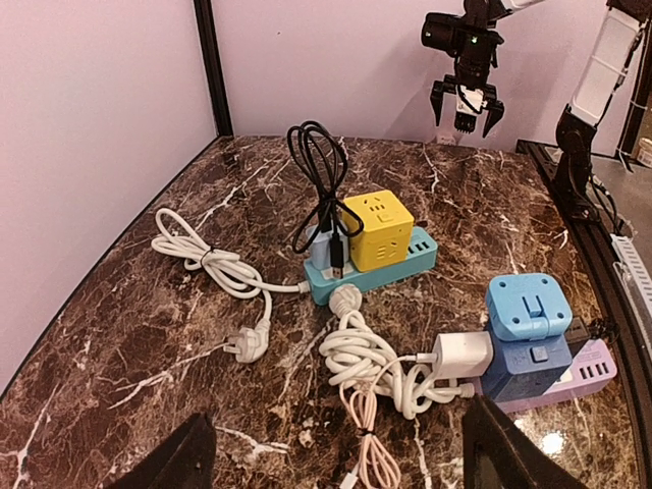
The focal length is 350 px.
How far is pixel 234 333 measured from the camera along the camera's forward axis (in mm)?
362

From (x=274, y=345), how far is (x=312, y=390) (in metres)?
0.065

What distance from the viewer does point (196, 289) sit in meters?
0.416

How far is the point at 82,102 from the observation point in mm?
421

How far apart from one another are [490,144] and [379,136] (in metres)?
0.270

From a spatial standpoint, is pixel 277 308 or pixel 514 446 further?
pixel 277 308

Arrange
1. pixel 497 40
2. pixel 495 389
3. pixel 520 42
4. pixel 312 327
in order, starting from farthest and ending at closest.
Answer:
pixel 520 42, pixel 497 40, pixel 312 327, pixel 495 389

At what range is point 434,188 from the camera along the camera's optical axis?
553 mm

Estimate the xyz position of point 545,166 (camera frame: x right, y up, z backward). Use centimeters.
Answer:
(45.4, 15.8, -58.3)

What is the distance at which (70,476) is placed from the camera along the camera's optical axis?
228mm

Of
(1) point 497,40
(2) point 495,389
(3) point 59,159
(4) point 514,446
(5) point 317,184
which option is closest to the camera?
(4) point 514,446

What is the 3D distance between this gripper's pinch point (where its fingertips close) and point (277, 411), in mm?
226

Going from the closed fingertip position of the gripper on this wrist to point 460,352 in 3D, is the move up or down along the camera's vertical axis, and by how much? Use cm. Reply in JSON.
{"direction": "down", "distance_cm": 2.7}

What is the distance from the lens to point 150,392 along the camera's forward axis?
0.307 meters

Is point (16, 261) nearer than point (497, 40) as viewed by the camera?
Yes

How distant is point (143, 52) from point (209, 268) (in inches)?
17.47

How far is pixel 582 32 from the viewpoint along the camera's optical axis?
19.54 inches

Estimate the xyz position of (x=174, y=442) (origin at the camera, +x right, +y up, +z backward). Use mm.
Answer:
(-37, -51, -75)

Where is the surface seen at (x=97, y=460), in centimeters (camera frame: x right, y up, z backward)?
(-21.2, -20.7, -24.5)

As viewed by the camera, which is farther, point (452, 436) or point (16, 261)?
point (16, 261)

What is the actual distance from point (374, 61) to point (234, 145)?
35.9 centimetres

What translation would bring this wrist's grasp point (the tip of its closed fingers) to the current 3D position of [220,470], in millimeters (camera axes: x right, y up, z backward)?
(-86, -138, -157)

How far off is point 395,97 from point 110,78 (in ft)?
1.903

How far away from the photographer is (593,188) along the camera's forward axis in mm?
507

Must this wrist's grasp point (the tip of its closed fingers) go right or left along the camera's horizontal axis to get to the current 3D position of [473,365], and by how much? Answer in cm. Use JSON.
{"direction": "right", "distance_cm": 11.9}

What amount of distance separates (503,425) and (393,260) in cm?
30.7

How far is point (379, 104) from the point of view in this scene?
0.740 metres
